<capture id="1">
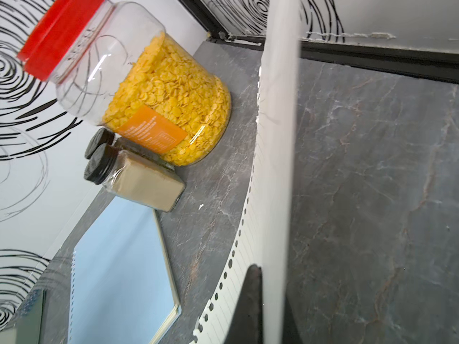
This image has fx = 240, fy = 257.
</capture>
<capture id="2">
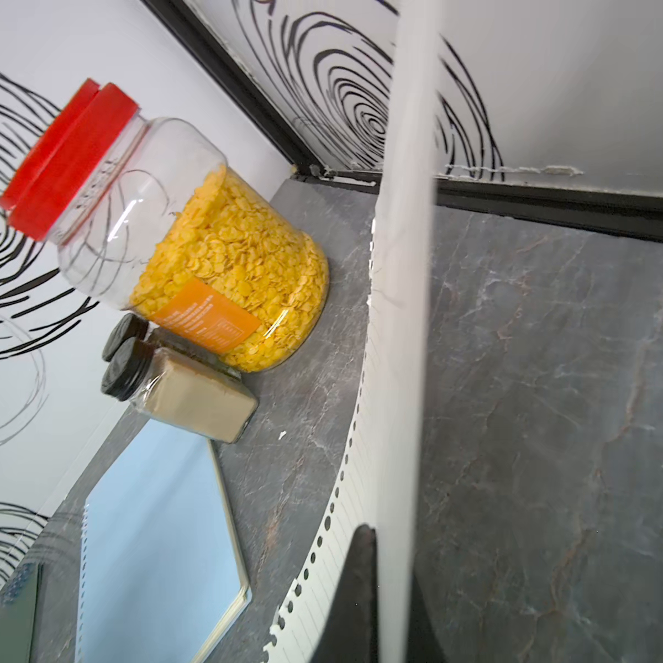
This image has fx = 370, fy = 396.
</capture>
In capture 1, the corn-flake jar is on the left.
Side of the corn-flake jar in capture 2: left.
